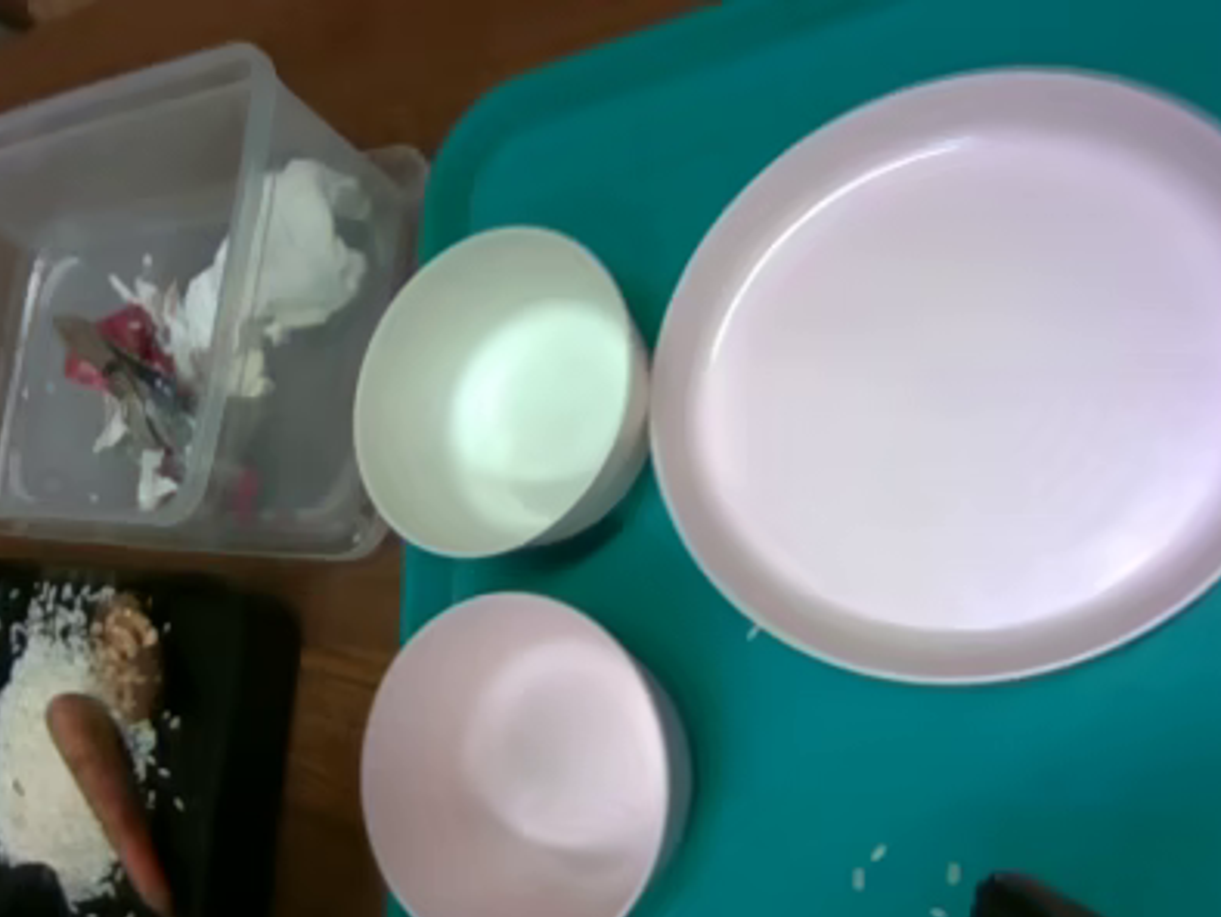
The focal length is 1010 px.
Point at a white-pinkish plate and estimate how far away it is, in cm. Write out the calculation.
Pixel: (996, 354)
Edges: (991, 72), (991, 680)
Apparent size = 680 − 72 = 608 px
Physical size ≈ 18.5 cm
Distance = focal length × physical size / apparent size = 1010 × 18.5 / 608 = 30.7 cm
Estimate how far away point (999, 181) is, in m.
0.314
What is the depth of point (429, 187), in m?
0.432
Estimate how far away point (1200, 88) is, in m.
0.291
